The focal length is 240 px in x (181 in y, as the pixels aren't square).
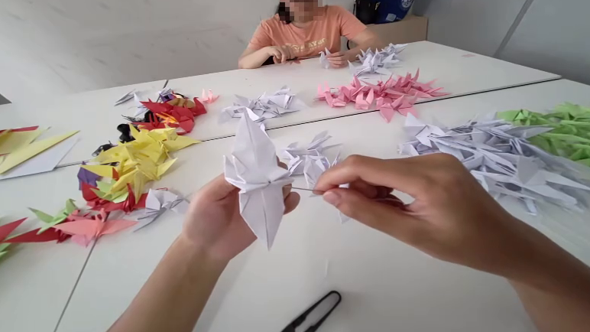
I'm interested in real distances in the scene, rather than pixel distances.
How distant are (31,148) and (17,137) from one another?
0.118m

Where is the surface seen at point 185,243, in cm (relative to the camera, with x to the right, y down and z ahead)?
(-9.3, 8.5, 22.1)

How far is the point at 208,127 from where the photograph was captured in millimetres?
627

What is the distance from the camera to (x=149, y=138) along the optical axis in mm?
569

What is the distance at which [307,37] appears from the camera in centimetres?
101.7

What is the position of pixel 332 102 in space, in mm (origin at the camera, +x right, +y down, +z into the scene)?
(103, -231, 639)

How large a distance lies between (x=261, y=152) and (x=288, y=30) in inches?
44.85

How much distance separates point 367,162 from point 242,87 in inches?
33.14

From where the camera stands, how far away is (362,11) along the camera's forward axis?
161.0 centimetres

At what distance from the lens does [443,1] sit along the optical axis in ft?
5.028

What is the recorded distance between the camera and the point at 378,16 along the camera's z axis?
1.605 meters

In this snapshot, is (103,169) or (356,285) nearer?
(356,285)

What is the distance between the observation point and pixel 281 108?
655 millimetres

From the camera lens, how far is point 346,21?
973 mm

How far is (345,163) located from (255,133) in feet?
0.237

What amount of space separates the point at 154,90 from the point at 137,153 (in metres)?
0.515

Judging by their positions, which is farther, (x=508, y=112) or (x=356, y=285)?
(x=508, y=112)

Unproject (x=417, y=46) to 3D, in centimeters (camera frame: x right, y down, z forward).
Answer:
(49.2, -63.0, 89.2)

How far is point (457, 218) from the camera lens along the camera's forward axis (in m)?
0.137

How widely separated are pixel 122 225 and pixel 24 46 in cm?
204.1
